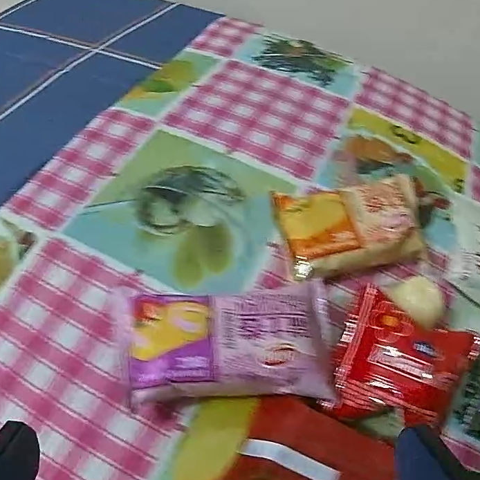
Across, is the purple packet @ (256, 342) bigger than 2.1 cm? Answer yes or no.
Yes
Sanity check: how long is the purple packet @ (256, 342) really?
About 9.7 cm
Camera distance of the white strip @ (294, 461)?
About 17.5 cm
